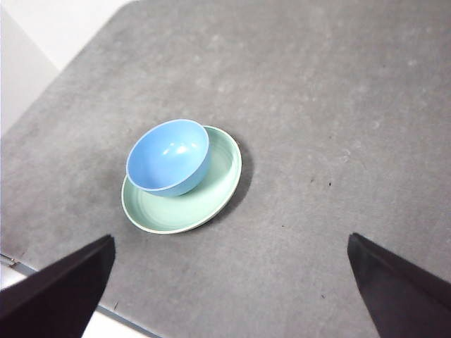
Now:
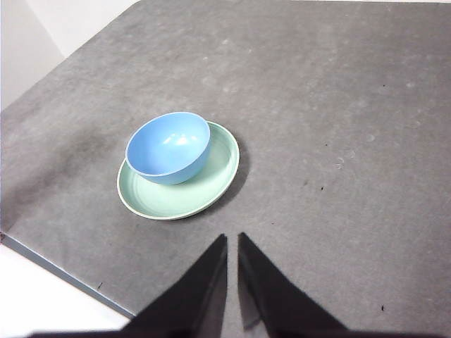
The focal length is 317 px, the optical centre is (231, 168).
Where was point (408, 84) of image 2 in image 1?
[409, 62]
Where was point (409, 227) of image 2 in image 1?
[425, 217]
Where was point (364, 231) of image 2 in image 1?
[378, 225]
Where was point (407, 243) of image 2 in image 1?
[424, 233]
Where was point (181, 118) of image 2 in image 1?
[178, 126]
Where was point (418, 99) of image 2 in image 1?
[421, 77]
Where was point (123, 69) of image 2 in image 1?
[116, 79]
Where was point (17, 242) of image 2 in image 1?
[30, 268]
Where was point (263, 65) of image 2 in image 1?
[257, 59]
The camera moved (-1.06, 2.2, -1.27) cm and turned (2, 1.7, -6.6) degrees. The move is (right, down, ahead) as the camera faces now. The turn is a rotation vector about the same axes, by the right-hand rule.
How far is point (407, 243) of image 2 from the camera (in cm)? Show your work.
Match in image 1: (424, 233)
Lens distortion: small
Without the rotation = (424, 233) rotated by (-2, -1.7, 6.6) degrees = (404, 265)
Disparity in y = 265 - 243 = 22 px
Pixels from centre = 265 - 168 = 97 px
Depth = (focal length * move down - pixels from centre * move ahead) / disparity = (317 * 2.2 - 97 * (-1.27)) / 22 = (697.4 - (-123.19)) / 22 = 820.59 / 22 = 37.3 cm
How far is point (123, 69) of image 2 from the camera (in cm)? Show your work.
Match in image 1: (116, 79)
Lens distortion: small
Without the rotation = (116, 79) rotated by (-2, -1.7, 6.6) degrees = (117, 77)
Disparity in y = 77 - 69 = 8 px, too small to triangulate
Estimated depth ~ 76.6 cm
